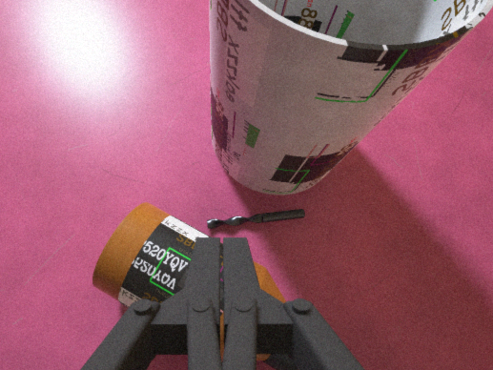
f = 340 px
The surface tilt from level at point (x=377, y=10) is 88°.
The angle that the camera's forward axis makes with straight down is 23°.
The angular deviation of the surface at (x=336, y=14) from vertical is 2°.
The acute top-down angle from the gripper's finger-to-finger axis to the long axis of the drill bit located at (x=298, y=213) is 7°.
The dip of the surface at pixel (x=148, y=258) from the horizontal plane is 5°.
